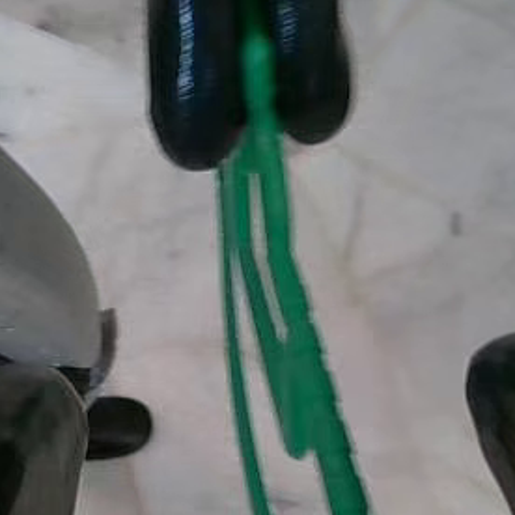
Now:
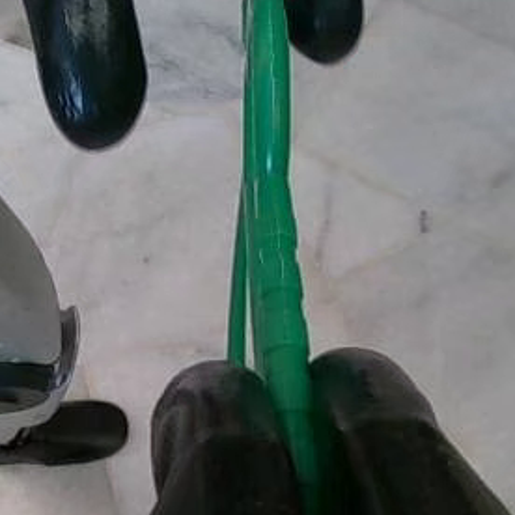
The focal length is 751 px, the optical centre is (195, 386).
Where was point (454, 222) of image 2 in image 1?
[486, 225]
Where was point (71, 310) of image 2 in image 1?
[111, 313]
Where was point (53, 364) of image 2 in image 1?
[92, 368]
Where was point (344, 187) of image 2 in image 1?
[375, 186]
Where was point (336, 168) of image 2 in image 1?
[368, 167]
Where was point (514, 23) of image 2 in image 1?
out of view
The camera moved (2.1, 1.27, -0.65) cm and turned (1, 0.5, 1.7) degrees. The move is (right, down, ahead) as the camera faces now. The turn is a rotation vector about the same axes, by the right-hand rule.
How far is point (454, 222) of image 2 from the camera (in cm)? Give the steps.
Same point in image 1: (486, 225)
Lens distortion: small
Without the rotation = (486, 225) rotated by (-1, -0.5, -1.7) degrees = (473, 231)
Disparity in x = 473 - 454 = 19 px
Pixels from centre = 473 - 195 = 278 px
Depth = (focal length * move right - pixels from centre * move ahead) / disparity = (751 * 2.1 - 278 * (-0.65)) / 19 = (1577.1 - (-180.7)) / 19 = 1757.8 / 19 = 92.5 cm
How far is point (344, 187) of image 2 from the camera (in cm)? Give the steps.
Same point in image 1: (375, 186)
Lens distortion: small
Without the rotation = (375, 186) rotated by (-1, -0.5, -1.7) degrees = (362, 195)
Disparity in x = 362 - 344 = 18 px
Pixels from centre = 362 - 195 = 167 px
Depth = (focal length * move right - pixels from centre * move ahead) / disparity = (751 * 2.1 - 167 * (-0.65)) / 18 = (1577.1 - (-108.55)) / 18 = 1685.65 / 18 = 93.6 cm
